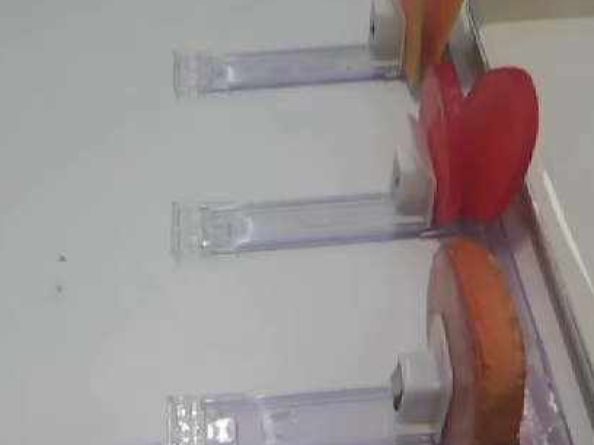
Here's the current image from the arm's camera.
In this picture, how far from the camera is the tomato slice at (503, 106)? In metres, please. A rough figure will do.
I'd say 0.36 m.
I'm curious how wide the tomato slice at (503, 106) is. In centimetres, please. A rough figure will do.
Probably around 4 cm.
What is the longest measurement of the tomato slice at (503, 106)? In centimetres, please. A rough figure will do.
Approximately 8 cm.
